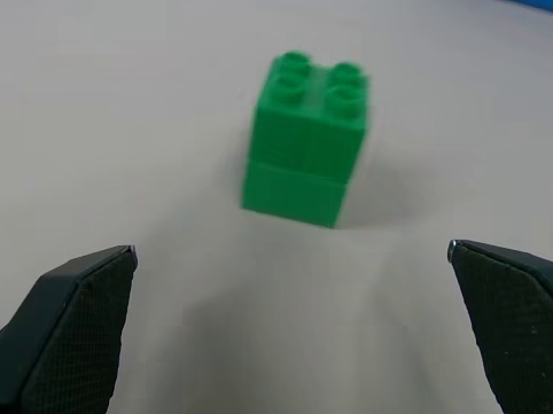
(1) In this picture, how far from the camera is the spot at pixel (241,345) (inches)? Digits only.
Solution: 4.3
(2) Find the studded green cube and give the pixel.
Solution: (306,139)
